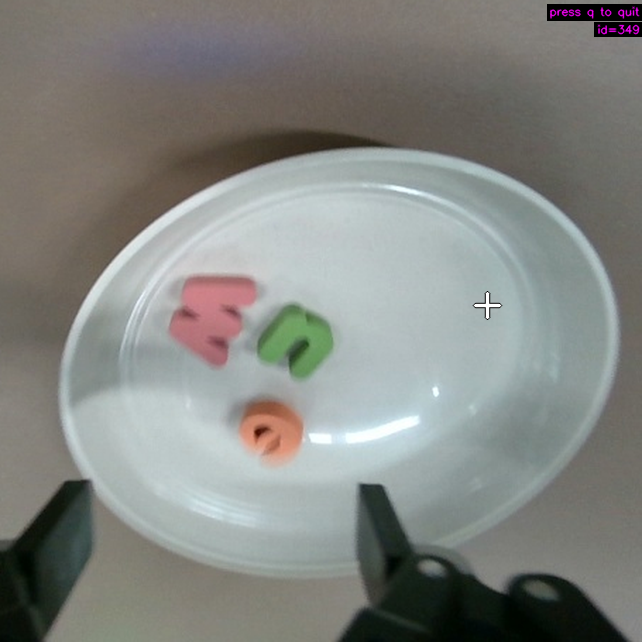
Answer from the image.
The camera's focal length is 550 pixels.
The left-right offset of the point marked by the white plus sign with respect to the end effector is 95 millimetres right.
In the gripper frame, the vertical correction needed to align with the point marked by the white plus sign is 55 millimetres up.
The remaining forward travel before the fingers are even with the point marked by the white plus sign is 46 millimetres.
